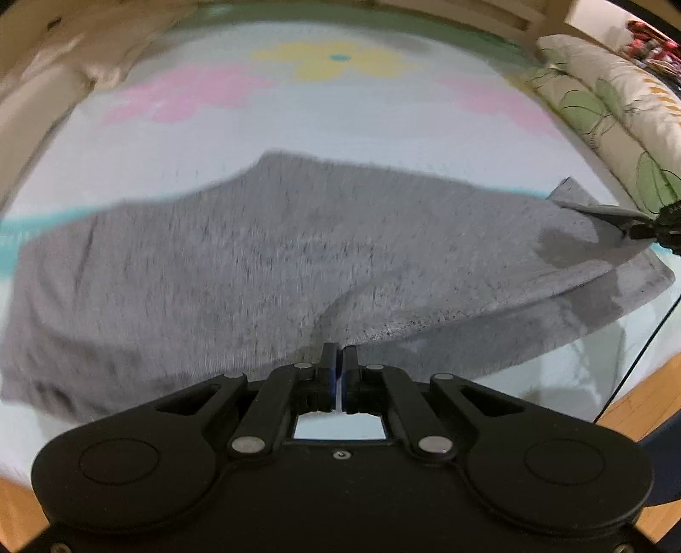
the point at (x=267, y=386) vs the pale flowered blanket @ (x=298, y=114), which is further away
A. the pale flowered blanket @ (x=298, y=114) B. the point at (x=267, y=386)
A
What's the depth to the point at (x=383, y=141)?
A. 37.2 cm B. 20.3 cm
A
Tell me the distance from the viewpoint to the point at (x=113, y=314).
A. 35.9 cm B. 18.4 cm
B
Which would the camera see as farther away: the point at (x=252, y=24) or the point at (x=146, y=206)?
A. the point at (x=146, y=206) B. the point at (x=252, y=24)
B
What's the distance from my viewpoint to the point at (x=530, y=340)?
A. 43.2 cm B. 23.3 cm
B
